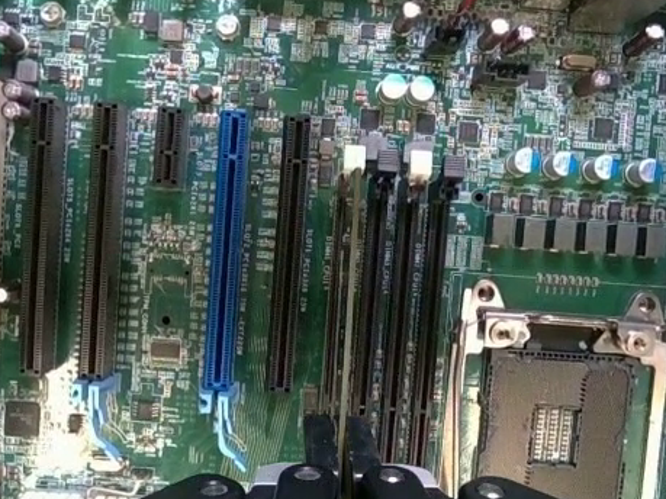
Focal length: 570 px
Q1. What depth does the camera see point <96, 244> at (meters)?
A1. 0.175 meters.

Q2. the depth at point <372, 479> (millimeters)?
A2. 112 millimeters.

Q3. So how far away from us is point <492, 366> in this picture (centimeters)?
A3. 19.5 centimeters.

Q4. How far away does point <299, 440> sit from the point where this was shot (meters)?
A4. 0.191 meters.

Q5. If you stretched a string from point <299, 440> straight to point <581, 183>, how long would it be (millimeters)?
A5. 128 millimeters.

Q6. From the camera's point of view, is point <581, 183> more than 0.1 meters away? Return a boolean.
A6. True

